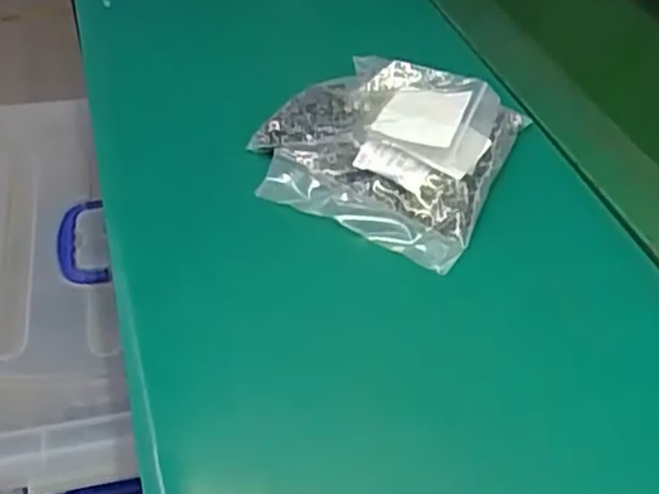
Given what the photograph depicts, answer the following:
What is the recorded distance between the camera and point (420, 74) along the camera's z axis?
1.668 ft

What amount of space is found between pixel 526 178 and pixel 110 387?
506mm

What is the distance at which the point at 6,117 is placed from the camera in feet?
3.808

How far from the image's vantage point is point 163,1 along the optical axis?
3.085 ft

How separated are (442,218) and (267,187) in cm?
11.0

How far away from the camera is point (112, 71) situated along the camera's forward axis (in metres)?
1.119

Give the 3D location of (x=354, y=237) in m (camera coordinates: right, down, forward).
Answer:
(0.015, -0.006, 0.444)

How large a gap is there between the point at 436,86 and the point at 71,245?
23.76 inches

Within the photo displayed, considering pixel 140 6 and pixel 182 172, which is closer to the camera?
pixel 140 6

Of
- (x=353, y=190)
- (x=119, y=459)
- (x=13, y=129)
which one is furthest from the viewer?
(x=13, y=129)

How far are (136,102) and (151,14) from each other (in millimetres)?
180

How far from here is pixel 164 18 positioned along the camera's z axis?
38.26 inches

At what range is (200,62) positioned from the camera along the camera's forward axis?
0.992m

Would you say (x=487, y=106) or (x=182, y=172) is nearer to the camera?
(x=487, y=106)

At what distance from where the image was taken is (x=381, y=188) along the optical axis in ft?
1.494

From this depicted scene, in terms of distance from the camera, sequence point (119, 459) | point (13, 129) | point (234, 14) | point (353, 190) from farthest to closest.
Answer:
point (13, 129)
point (234, 14)
point (119, 459)
point (353, 190)

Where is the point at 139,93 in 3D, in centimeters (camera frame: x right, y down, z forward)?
(-28.3, -22.8, 111.6)

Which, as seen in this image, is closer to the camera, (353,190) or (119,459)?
(353,190)

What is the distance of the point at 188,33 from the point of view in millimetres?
956

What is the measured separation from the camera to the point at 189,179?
45.33 inches

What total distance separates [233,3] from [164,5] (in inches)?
5.51

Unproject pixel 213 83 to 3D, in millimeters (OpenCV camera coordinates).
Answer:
(-157, -221, 1016)

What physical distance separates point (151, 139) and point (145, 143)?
0.052 feet
